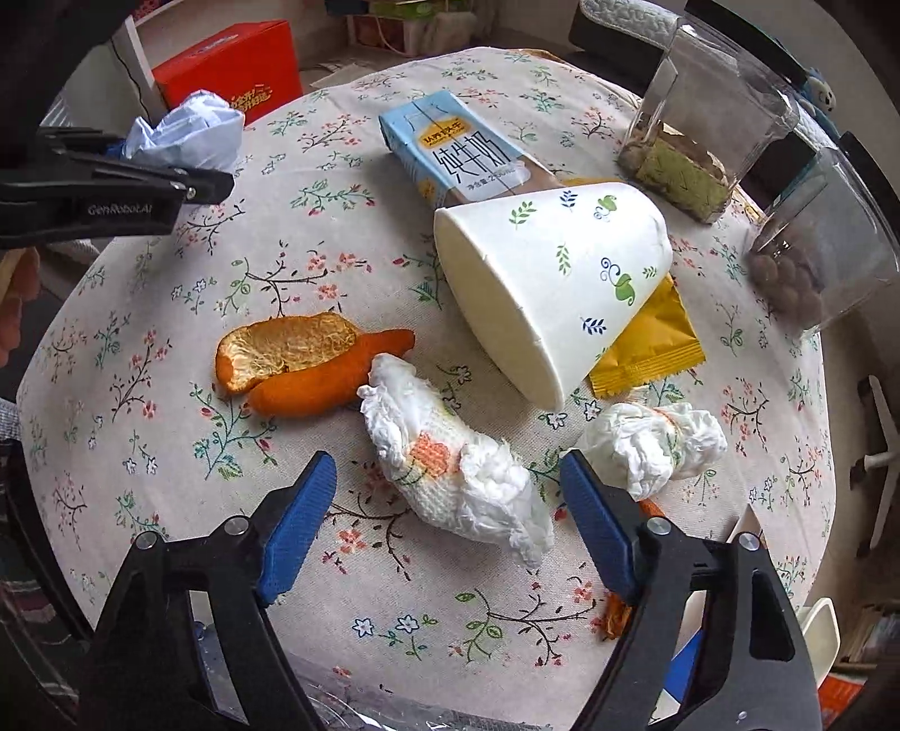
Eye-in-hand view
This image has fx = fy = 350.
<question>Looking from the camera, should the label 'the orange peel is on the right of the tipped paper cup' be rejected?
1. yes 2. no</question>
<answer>1</answer>
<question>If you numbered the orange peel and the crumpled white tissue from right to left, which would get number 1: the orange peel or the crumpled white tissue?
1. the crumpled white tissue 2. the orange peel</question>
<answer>1</answer>
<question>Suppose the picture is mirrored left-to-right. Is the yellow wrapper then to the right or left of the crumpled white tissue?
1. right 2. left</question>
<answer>2</answer>
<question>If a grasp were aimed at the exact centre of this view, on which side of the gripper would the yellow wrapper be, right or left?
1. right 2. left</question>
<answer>1</answer>
